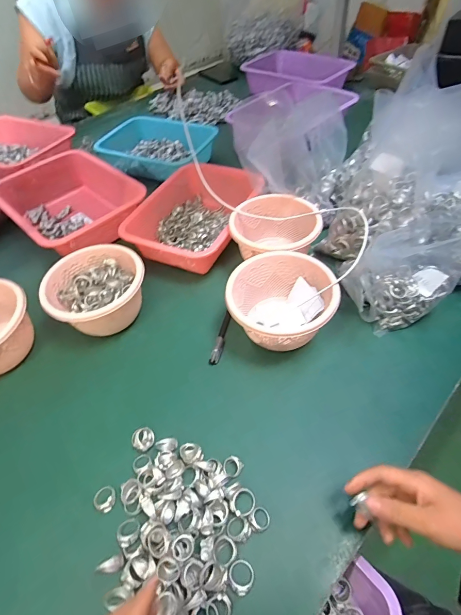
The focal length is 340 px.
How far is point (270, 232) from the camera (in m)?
0.548
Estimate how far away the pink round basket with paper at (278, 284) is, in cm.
49.2
